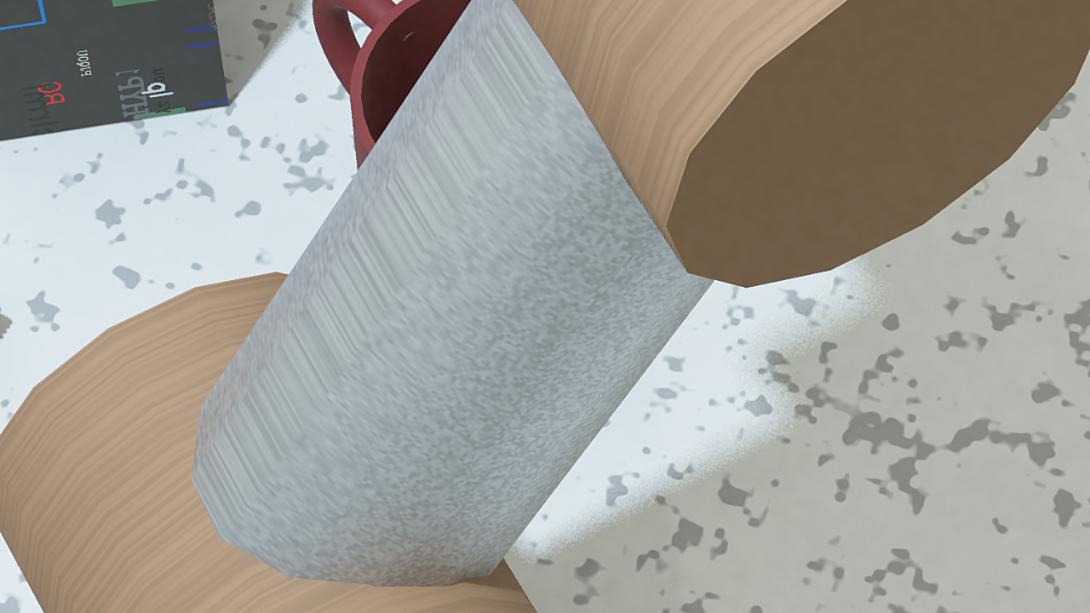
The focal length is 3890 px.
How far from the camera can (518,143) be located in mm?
766

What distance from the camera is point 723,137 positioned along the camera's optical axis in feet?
2.344

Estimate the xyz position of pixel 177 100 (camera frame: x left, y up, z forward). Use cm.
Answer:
(10.6, 5.9, 111.7)

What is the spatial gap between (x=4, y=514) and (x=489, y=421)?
143 millimetres

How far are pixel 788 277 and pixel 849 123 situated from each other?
4.8 centimetres

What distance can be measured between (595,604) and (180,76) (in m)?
0.198

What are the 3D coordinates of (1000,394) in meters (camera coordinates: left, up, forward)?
(-0.126, -0.024, 1.072)

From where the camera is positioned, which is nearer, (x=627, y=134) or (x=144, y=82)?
(x=627, y=134)

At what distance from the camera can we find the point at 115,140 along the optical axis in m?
1.119

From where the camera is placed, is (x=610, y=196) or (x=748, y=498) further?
(x=748, y=498)

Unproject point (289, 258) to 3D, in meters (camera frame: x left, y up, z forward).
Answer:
(0.072, 0.014, 1.098)

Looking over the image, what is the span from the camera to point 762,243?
755 millimetres

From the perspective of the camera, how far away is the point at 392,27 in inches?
40.93

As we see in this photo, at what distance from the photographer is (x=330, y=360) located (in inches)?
31.89

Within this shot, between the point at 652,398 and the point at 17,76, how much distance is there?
20.1 cm

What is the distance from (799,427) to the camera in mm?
1068

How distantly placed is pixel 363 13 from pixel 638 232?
0.300 meters

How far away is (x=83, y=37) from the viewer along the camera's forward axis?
1.083 m

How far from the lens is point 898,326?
1084mm
